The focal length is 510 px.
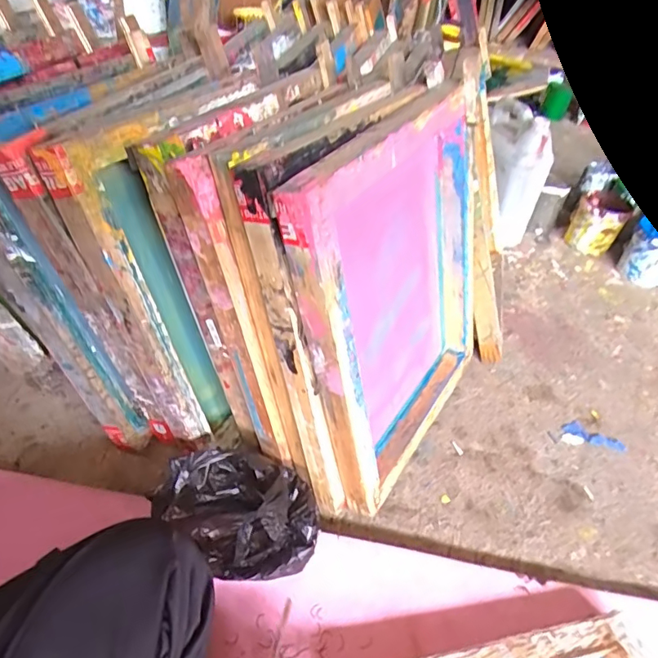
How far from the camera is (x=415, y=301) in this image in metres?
0.740

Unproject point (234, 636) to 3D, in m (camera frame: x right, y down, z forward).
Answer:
(-0.105, 0.343, 0.564)

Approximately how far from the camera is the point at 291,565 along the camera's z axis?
0.593 meters

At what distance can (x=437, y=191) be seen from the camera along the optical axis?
27.85 inches

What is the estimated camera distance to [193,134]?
51.8 centimetres

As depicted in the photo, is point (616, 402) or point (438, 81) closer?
point (438, 81)

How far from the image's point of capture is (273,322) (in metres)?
0.542

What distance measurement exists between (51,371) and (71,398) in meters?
0.052

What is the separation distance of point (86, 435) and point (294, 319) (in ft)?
1.372

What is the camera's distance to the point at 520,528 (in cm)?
71.2

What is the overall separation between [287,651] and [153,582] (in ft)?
0.684

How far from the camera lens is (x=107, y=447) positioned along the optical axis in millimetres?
732

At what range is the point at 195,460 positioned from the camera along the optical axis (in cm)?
60.6

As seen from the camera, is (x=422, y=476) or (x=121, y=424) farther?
(x=422, y=476)

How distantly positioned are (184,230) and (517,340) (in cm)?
71.5

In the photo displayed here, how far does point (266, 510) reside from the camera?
21.86 inches

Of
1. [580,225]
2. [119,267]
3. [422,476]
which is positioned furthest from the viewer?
[580,225]

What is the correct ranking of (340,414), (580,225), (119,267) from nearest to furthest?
(119,267) < (340,414) < (580,225)

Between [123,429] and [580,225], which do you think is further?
[580,225]

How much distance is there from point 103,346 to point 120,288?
161mm

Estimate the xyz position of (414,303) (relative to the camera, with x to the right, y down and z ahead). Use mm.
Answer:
(125, -38, 738)

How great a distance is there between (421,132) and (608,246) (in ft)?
2.887

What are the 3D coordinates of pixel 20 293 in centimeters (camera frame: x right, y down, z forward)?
(-35.7, -4.1, 58.4)
